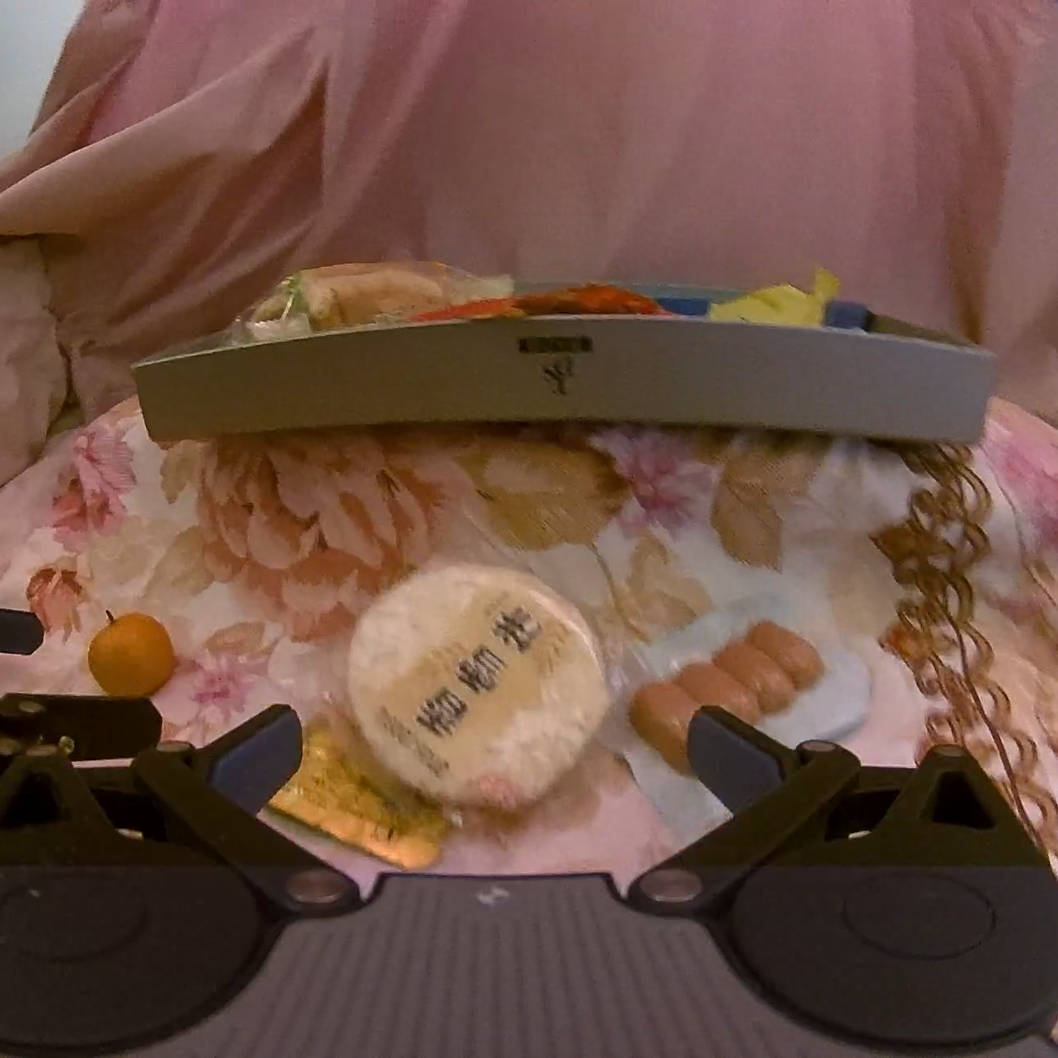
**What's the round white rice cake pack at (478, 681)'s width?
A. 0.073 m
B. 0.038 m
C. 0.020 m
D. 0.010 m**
A

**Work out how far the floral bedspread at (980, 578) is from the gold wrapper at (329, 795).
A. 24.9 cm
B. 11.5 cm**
A

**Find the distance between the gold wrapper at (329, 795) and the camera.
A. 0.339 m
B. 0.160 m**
B

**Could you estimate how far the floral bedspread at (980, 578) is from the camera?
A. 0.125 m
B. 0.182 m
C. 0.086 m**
B

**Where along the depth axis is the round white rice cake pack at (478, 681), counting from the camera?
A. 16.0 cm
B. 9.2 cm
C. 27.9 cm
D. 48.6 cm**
A

